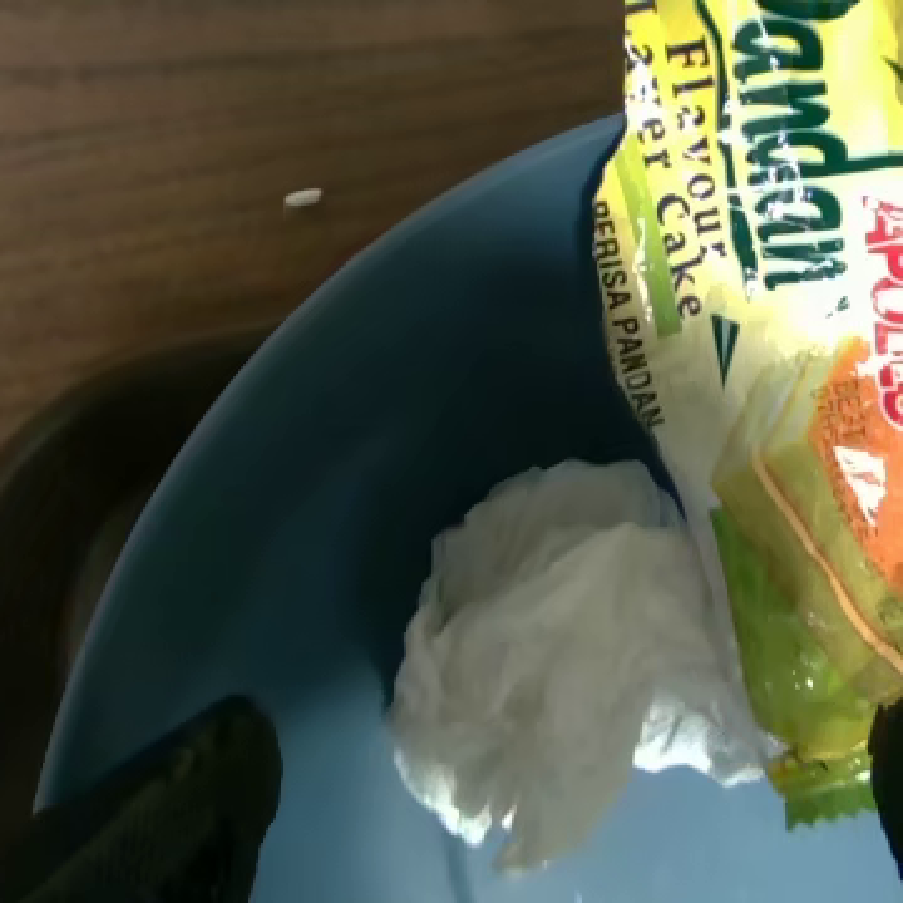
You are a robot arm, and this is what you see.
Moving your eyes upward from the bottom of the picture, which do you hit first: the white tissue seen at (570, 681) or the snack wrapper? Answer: the white tissue
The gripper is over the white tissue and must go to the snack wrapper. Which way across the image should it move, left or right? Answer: right
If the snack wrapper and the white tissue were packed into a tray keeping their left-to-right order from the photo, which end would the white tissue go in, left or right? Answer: left
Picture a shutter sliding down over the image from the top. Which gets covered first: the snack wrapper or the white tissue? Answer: the snack wrapper
